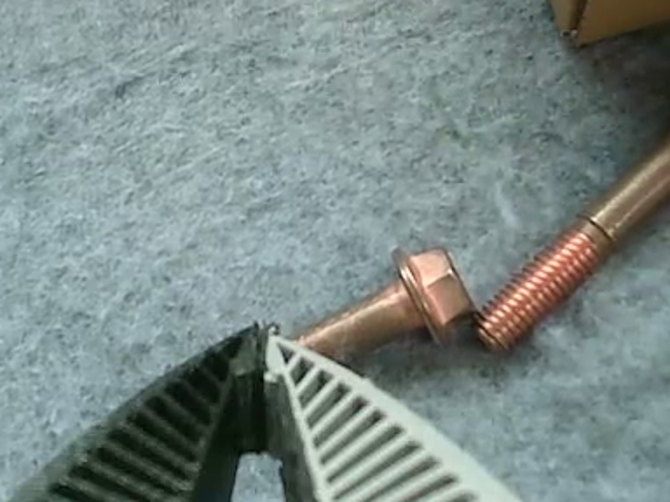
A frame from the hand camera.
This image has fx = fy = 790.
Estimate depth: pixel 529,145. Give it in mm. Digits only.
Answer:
166
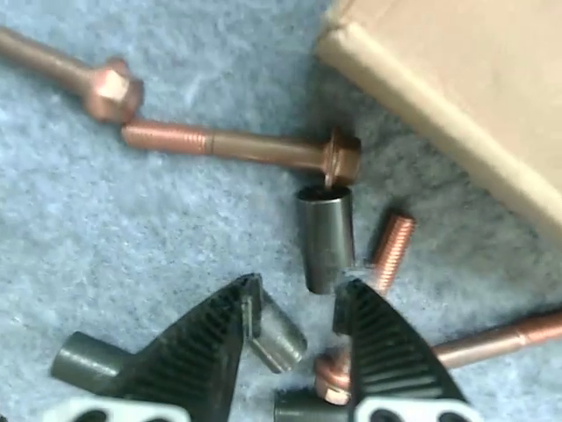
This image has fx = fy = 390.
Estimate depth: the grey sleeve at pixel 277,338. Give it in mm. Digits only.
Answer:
151
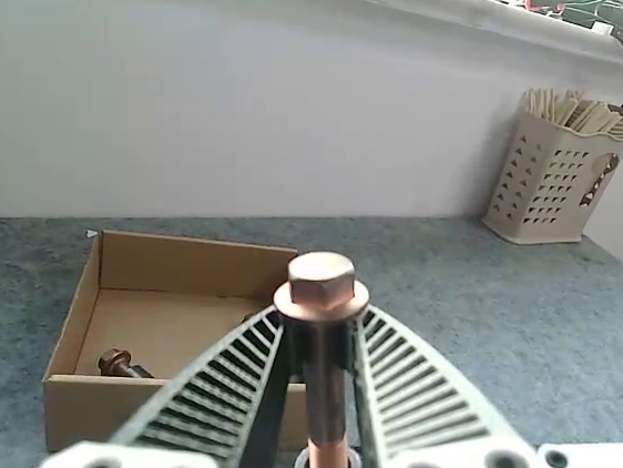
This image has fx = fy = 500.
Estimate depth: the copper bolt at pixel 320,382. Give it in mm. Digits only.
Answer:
125
